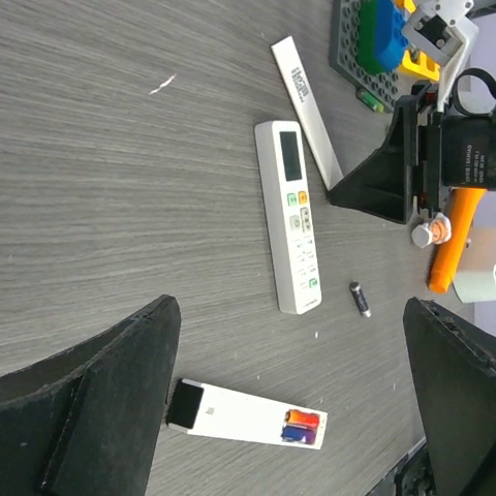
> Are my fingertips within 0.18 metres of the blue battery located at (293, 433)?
No
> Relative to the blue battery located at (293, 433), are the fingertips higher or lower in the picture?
Higher
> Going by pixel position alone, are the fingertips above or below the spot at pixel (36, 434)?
Above
